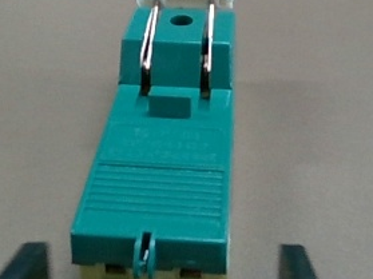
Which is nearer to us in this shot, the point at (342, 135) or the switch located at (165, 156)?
switch located at (165, 156)
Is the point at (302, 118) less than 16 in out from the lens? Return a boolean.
true
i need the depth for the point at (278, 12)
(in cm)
30.6
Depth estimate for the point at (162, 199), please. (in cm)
15.1
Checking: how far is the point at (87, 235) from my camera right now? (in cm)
14.3
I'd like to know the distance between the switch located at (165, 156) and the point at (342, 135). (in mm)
91
